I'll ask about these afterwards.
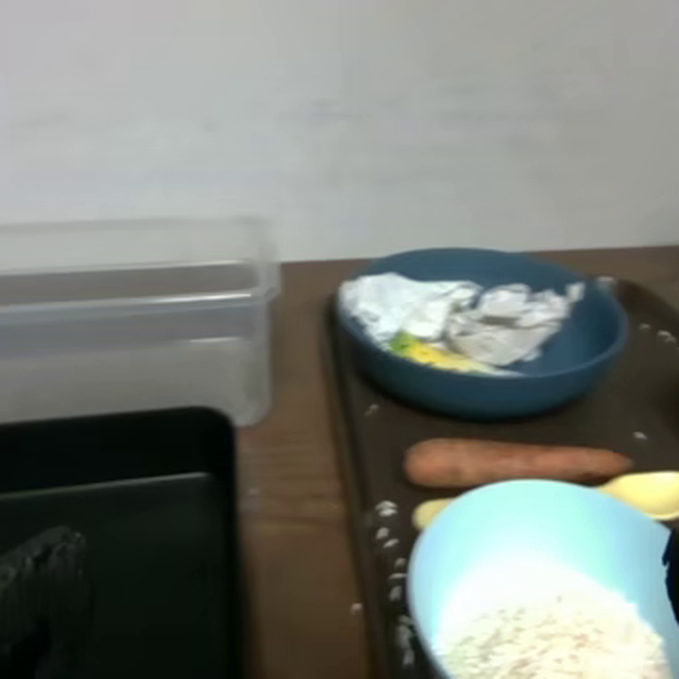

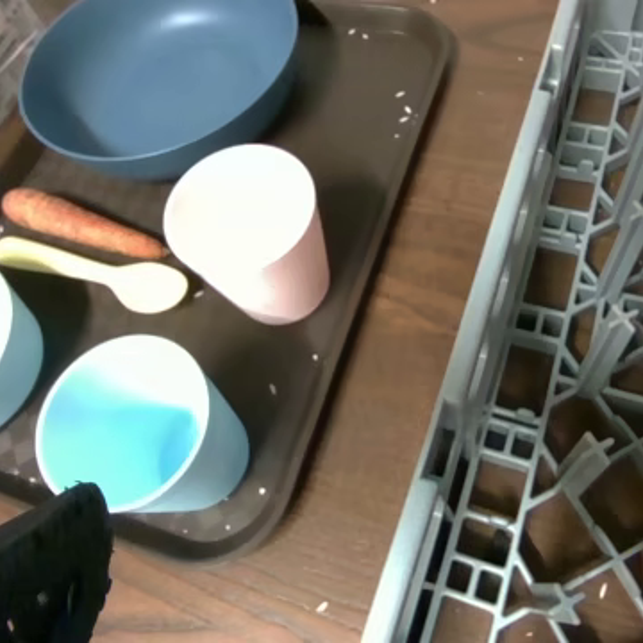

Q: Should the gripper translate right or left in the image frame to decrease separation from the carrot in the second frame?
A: left
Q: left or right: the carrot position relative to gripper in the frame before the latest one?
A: right
